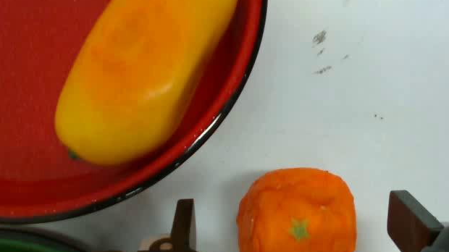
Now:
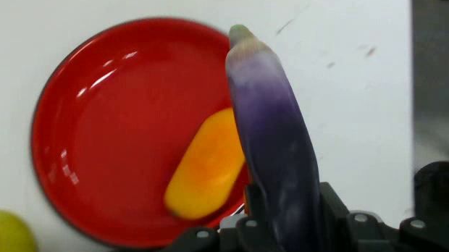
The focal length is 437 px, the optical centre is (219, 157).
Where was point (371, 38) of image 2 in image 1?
out of view
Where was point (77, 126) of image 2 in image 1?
out of view
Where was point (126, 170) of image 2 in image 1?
[6, 85]
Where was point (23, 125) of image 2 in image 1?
out of view
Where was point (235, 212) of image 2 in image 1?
[187, 151]
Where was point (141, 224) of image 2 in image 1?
[32, 176]
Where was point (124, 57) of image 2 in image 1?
out of view
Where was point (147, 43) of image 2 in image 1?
out of view
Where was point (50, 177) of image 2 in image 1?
out of view
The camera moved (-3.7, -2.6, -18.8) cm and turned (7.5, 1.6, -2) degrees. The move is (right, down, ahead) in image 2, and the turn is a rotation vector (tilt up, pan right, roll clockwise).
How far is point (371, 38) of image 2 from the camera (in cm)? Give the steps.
Match in image 1: out of view, so can't triangulate
Depth by eye ≈ 50.2 cm
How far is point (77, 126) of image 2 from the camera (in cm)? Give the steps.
Match in image 1: out of view, so can't triangulate
Depth by eye ≈ 46.5 cm
